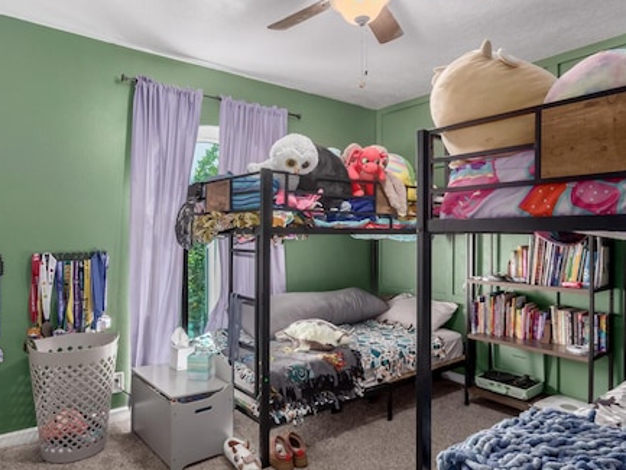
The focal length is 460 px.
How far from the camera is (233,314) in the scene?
2.86 meters

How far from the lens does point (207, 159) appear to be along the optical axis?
3.74 meters

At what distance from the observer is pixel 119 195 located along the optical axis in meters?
3.10

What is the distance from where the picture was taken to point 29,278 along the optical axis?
2.74 meters

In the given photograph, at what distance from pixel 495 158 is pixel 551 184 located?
0.18 m

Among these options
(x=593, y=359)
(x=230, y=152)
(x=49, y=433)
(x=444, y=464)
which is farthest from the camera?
(x=230, y=152)

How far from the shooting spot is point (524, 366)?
3.73m

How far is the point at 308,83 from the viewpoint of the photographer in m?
3.99

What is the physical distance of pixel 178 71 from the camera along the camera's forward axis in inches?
133

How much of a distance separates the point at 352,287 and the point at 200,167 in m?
1.91

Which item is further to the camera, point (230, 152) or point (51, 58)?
point (230, 152)

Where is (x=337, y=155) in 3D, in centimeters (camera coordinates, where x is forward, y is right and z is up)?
(293, 15, 51)

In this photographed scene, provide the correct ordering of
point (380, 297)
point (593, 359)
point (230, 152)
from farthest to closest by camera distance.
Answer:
point (380, 297) → point (230, 152) → point (593, 359)

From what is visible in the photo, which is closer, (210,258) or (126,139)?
(126,139)

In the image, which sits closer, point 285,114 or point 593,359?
point 593,359

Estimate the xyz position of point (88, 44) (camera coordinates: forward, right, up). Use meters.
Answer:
(2.94, -1.50, 1.28)

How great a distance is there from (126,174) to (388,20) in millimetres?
1995

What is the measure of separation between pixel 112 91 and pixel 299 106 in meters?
1.71

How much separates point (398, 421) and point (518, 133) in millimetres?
2422

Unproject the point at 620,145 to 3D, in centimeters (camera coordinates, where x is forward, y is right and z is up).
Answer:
(112, 72, 21)

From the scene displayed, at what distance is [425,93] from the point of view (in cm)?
430

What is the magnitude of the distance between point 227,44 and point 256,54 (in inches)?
10.4

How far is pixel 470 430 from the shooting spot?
3.12 metres
